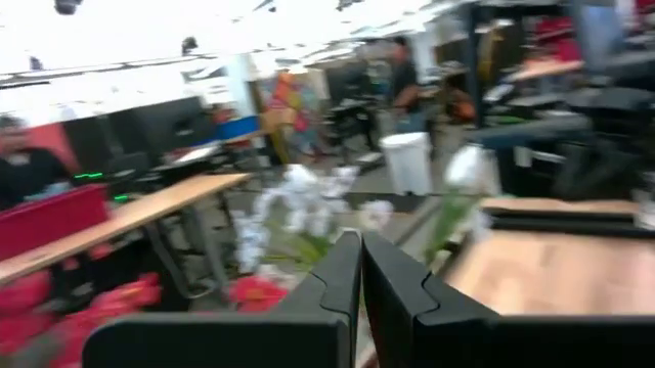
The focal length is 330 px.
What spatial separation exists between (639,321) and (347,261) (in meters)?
0.05

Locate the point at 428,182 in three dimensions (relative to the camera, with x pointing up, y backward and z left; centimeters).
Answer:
(4.8, -347.7, -102.6)

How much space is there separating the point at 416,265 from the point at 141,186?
123.21 inches

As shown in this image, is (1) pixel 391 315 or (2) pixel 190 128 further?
(2) pixel 190 128

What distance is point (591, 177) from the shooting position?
1.243 ft

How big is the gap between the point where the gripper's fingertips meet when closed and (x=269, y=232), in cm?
25.6

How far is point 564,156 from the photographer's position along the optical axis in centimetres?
41.5

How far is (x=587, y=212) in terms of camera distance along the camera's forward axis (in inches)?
27.33

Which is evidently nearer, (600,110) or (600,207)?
(600,110)

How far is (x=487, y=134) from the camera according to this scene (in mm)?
1048

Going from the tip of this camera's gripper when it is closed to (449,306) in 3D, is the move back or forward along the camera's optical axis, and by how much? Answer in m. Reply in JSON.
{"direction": "back", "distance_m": 0.049}

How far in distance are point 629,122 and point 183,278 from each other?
265.7 cm

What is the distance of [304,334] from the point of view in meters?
0.04

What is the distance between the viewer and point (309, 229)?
0.34 m

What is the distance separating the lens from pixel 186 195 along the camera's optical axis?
2.04 m

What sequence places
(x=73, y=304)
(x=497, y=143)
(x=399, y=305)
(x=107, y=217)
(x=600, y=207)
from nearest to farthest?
(x=399, y=305), (x=600, y=207), (x=497, y=143), (x=107, y=217), (x=73, y=304)

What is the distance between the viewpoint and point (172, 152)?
2.98 meters

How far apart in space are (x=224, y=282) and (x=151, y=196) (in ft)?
2.64

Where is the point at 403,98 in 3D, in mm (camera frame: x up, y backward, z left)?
(1280, -4791, -1060)

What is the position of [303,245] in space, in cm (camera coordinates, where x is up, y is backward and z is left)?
(-6.0, -33.8, 2.8)

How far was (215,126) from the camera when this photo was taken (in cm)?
327.8

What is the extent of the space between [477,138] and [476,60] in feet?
0.82

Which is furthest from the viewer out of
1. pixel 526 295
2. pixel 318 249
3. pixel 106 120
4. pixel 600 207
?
pixel 106 120

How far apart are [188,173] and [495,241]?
2.79 m

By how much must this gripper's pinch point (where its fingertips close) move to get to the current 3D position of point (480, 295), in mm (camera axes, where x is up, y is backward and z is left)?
(-167, -452, -246)

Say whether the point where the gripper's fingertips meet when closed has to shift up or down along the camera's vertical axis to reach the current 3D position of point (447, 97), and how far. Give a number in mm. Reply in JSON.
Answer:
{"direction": "up", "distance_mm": 1461}

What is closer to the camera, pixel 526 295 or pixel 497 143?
pixel 526 295
